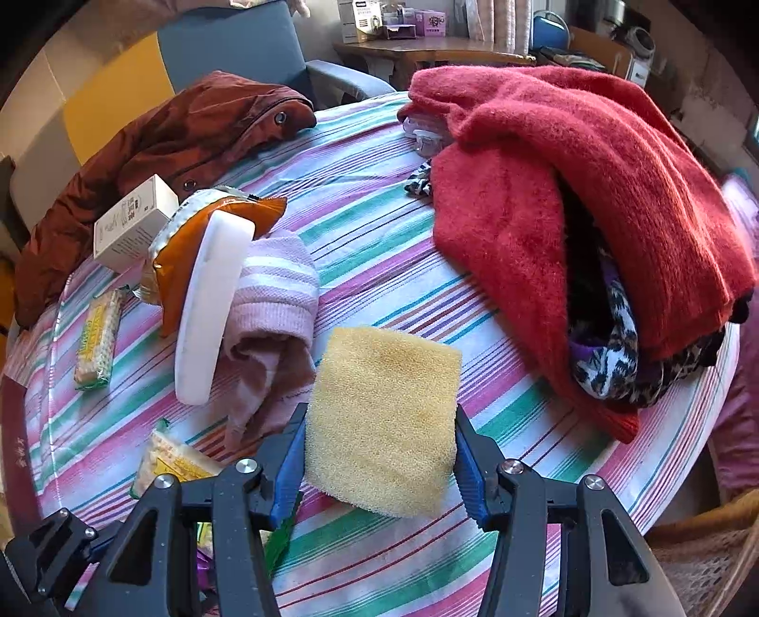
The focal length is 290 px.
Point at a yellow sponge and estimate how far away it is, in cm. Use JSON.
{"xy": [382, 418], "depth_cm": 9.6}
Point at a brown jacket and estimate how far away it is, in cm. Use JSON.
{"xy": [166, 142], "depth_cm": 22.3}
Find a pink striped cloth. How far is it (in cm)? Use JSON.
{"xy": [273, 294], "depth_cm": 14.0}
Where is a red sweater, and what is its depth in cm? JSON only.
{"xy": [583, 189], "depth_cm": 10.2}
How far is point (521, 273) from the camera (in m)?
0.128
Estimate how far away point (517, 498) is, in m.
0.061
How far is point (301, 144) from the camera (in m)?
0.273
